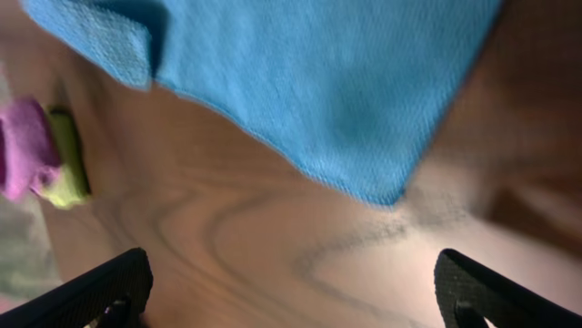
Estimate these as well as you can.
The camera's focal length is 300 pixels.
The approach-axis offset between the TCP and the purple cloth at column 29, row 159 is 28 cm.
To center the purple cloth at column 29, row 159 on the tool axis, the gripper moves 34 cm left and 8 cm down.
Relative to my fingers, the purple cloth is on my left.
